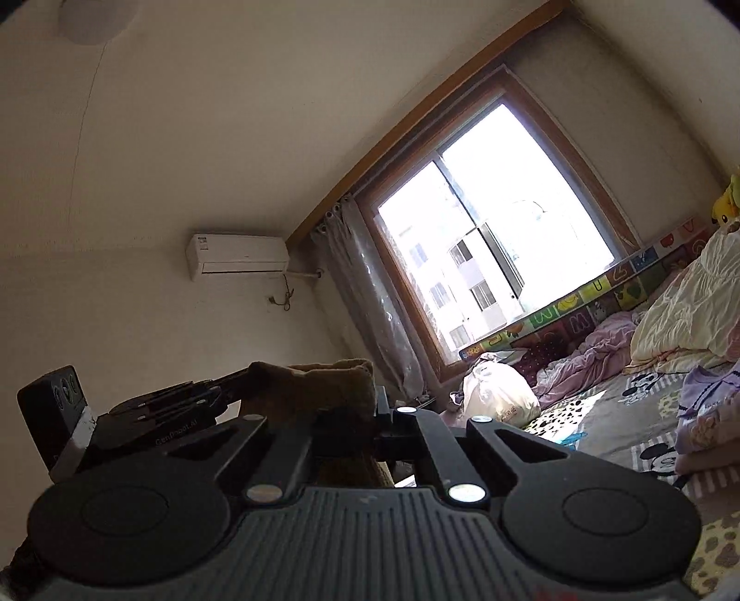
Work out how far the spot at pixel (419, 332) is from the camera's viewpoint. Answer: 2406 mm.
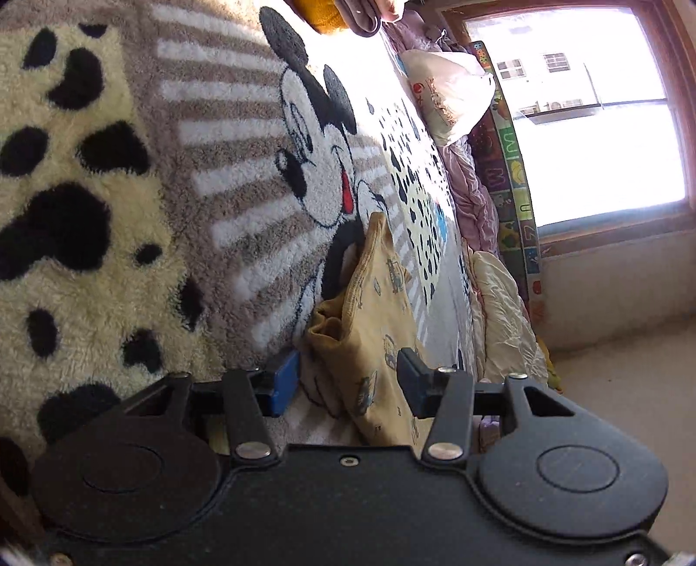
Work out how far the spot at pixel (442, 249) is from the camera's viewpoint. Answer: 694 mm.
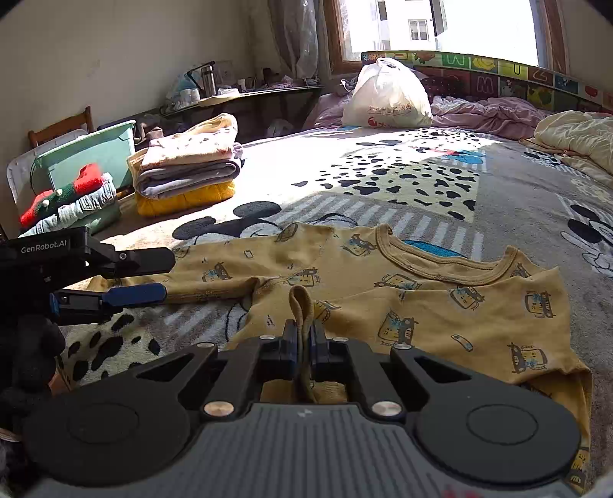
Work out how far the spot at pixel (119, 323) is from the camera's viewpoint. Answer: 231 mm.
